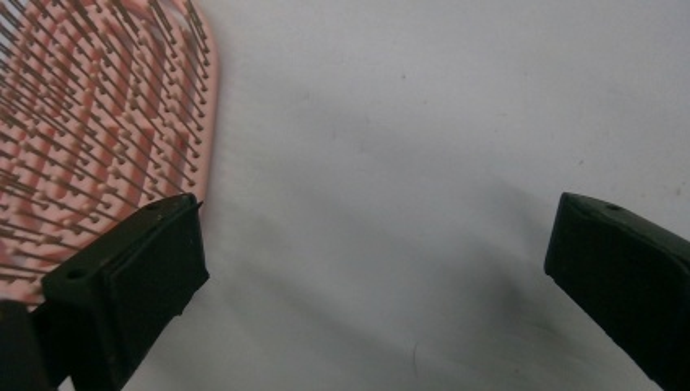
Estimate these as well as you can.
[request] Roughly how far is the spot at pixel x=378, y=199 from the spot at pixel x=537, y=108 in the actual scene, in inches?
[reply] Roughly 2.6in
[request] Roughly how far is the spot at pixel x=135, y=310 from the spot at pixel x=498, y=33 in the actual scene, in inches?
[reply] Roughly 5.7in
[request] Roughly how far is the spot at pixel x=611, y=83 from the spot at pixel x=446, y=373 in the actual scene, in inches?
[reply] Roughly 4.5in
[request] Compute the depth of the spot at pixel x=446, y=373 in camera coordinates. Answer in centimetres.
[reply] Roughly 9.6cm
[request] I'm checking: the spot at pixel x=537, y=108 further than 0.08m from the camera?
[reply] Yes
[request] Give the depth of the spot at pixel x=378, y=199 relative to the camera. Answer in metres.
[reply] Roughly 0.111m
